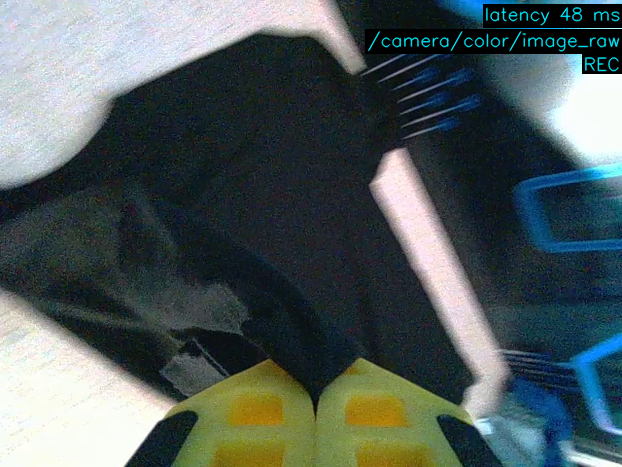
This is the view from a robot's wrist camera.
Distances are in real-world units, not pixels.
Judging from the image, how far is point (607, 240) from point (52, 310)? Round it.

64 centimetres

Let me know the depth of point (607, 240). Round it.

51 centimetres

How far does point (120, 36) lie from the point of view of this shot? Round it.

32 centimetres

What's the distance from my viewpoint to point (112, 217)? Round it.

29 centimetres

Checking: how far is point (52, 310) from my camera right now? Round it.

27 centimetres

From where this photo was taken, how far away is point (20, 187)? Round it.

27 centimetres

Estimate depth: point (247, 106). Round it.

41 centimetres

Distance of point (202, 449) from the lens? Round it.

6 centimetres

